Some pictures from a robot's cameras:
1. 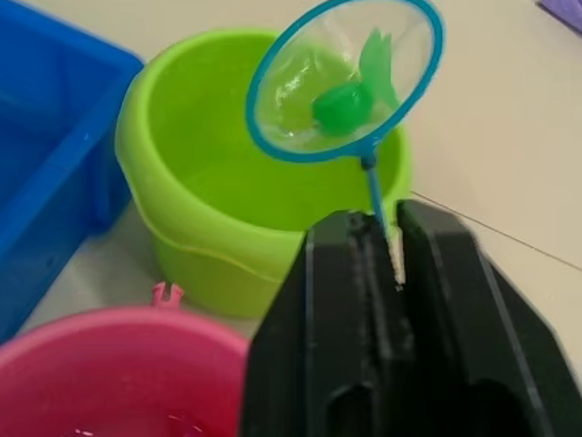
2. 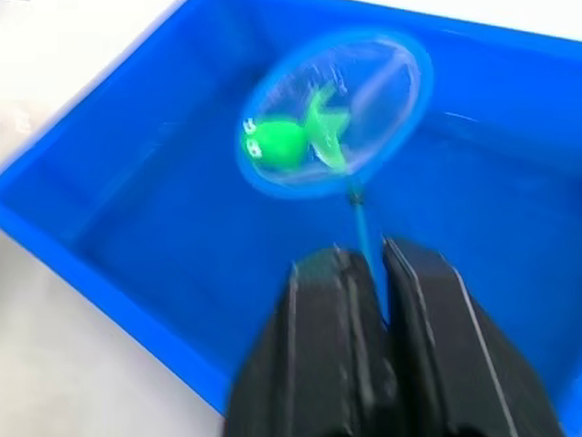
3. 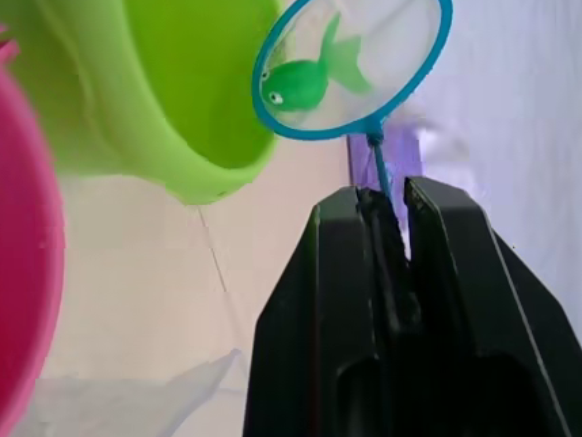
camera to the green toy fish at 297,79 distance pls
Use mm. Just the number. 179
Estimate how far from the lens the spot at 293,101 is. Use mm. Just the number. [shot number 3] 177
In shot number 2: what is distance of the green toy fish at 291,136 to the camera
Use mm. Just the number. 191
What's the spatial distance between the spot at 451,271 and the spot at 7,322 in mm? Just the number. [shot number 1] 196
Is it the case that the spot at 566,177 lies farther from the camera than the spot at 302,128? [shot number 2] Yes.
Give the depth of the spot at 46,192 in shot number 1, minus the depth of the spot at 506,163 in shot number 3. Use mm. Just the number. -452
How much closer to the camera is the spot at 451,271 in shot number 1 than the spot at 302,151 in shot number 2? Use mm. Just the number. 125
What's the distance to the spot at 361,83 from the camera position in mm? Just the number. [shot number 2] 191
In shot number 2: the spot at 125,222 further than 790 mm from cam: No.
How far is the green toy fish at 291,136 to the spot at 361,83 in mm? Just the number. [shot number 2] 32
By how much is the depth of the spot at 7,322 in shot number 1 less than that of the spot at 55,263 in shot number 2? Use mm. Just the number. 54
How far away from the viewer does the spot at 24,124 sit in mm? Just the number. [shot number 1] 277
